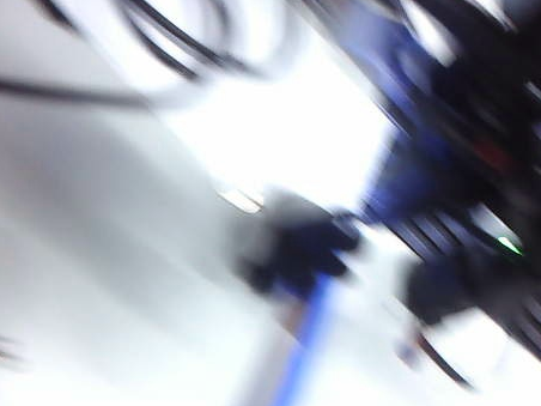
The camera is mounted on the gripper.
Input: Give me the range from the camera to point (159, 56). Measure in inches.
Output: About 16.1 inches.
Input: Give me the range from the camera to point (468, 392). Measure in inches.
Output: About 18.3 inches.
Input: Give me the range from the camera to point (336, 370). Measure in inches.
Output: About 15.2 inches.
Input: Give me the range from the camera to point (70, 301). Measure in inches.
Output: About 11.7 inches.
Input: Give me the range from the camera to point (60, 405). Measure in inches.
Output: About 10.7 inches.
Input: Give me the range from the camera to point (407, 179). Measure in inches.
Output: About 11.4 inches.
